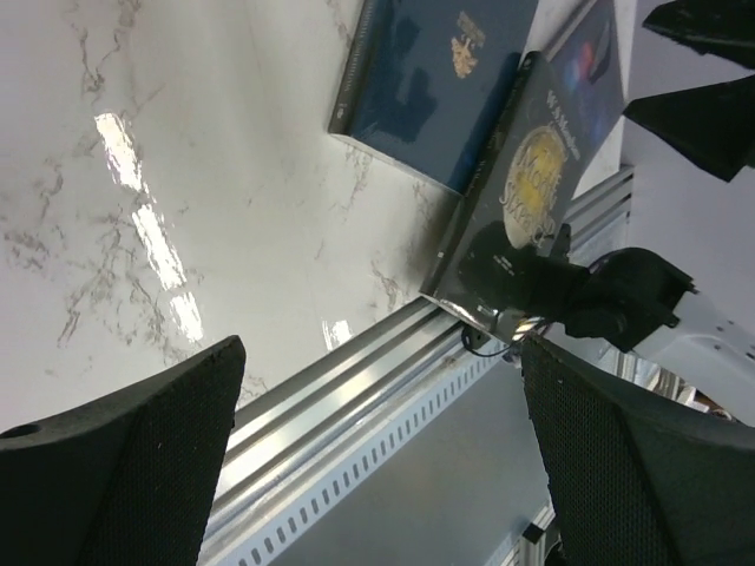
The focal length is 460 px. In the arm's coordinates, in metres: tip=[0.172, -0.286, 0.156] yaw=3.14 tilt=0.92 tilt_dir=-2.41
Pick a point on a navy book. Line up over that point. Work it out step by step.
Navy book: at (431, 64)
Where the gripper would land: (189, 260)
Gap right in the image: about 0.166 m
Gap up in the image: about 0.109 m
Image right, in the arm's axes = (cos(yaw), sin(yaw)) = (cos(3.14), sin(3.14)) = (-1.000, 0.002)
Image up, in the arm's axes = (-sin(yaw), cos(yaw)) = (-0.002, -1.000)
Move = gap right * image right + gap up * image up = 0.166 * (-1.000, 0.002) + 0.109 * (-0.002, -1.000) = (-0.166, -0.109) m
Target = tip + move = (0.172, -0.286) + (-0.166, -0.109) = (0.006, -0.395) m
Distance to move = sqrt((-0.166)^2 + (-0.109)^2) = 0.199 m
Lined up before moving (within 0.02 m)? 0.199 >= 0.02, so no
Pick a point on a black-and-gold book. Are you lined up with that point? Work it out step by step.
Black-and-gold book: at (507, 221)
Where the gripper would land: (189, 260)
Gap right in the image: about 0.252 m
Gap up in the image: about -0.006 m (as if seen from straight overhead; perspective puts the point's pixel above the landing spot)
Image right, in the arm's axes = (cos(yaw), sin(yaw)) = (cos(3.14), sin(3.14)) = (-1.000, 0.002)
Image up, in the arm's axes = (-sin(yaw), cos(yaw)) = (-0.002, -1.000)
Move = gap right * image right + gap up * image up = 0.252 * (-1.000, 0.002) + (-0.006) * (-0.002, -1.000) = (-0.252, 0.007) m
Target = tip + move = (0.172, -0.286) + (-0.252, 0.007) = (-0.080, -0.279) m
Distance to move = sqrt((-0.252)^2 + 0.007^2) = 0.252 m
Lined up (within 0.02 m)? 0.252 >= 0.02, so no
